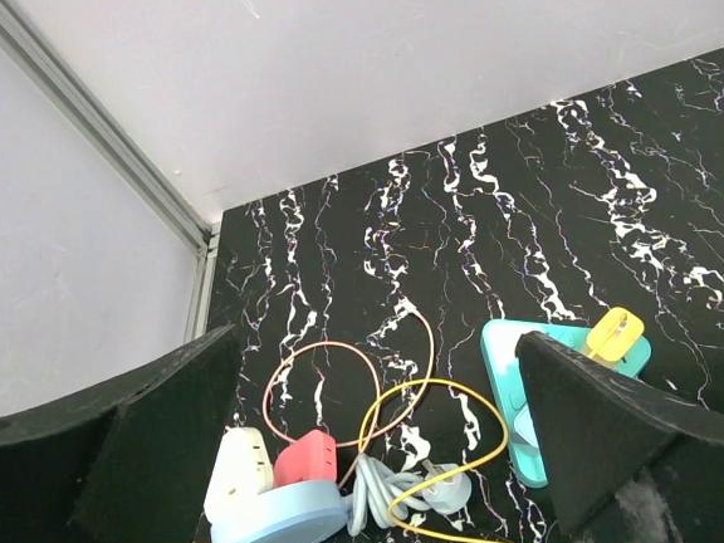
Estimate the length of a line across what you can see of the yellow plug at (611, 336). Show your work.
Real size ~ 2.8 cm
Edge pixels: (597, 324), (628, 350)
Size in pixels = sqrt((628 - 597)**2 + (350 - 324)**2) = 40 px
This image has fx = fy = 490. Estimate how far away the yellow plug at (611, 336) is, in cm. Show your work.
Distance from the camera = focal length * real size / size in pixels = 490 * 2.8 / 40 = 34.3 cm
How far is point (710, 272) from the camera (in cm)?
44.6
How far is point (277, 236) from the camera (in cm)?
66.3
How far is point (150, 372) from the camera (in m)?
0.102
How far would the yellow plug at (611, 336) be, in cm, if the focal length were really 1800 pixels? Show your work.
Distance from the camera = focal length * real size / size in pixels = 1800 * 2.8 / 40 = 126.0 cm
